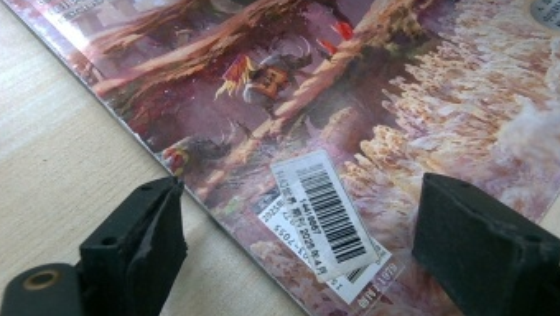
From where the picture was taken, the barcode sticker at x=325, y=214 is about 10.7 centimeters away.
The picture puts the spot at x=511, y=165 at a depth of 11.8 centimeters.
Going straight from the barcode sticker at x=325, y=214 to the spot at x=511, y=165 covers 6.4 centimeters.
